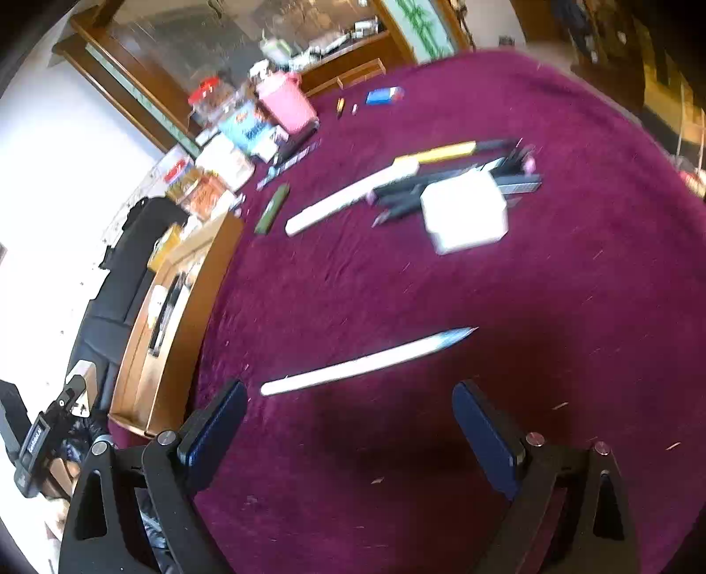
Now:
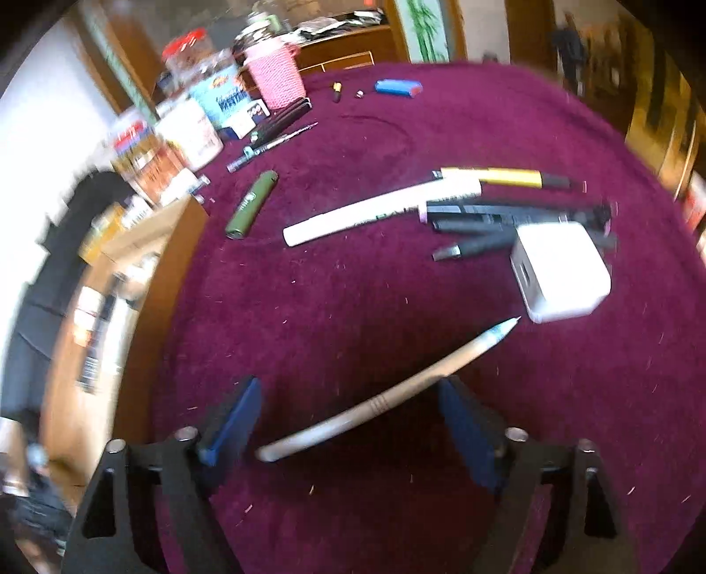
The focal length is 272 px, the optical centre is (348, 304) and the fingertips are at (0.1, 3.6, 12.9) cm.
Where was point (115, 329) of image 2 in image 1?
[178, 308]
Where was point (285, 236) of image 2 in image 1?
[286, 227]
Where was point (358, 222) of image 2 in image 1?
[332, 209]
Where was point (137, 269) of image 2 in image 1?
[193, 267]
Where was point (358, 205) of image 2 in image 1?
[333, 196]
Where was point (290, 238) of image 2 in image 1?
[289, 228]
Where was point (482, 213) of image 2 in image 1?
[414, 185]
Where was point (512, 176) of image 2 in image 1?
[450, 151]
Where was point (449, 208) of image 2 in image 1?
[388, 186]
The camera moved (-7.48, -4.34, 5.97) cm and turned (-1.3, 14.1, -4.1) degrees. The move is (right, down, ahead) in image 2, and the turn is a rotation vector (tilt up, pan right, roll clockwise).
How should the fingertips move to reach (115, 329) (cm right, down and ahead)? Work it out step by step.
In image 1: (178, 308)
Lens distortion: too large to triangulate
Depth ≈ 19.1 cm
Right of the camera ≈ -22.7 cm
Down from the camera ≈ 2.5 cm
From the fingertips = (right, down, depth) - fingertips = (-22.7, 2.5, 19.1) - (0.1, 3.6, 12.9) = (-22.8, -1.1, 6.2) cm
Would the fingertips close on that exact spot? no
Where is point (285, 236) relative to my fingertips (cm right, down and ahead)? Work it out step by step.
In image 1: (286, 227)
Lens distortion: small
Without the rotation = (286, 227) rotated by (1.3, -14.1, 4.1) degrees = (216, 206)
Parallax in x = 216 - 285 = -69 px
Pixels from centre = 216 - 348 = -132 px
Depth = (focal length × move right - pixels from centre × move ahead) / parallax = (272 × (-7.48) - (-132) × 5.97) / (-69) = (-2034.56 - (-788.04)) / (-69) = -1246.52 / (-69) = 18.1 cm
Right of the camera ≈ -4.4 cm
Down from the camera ≈ -4.6 cm
From the fingertips = (right, down, depth) - fingertips = (-4.4, -4.6, 18.1) - (0.1, 3.6, 12.9) = (-4.5, -8.2, 5.2) cm
Would the fingertips close on that exact spot? no
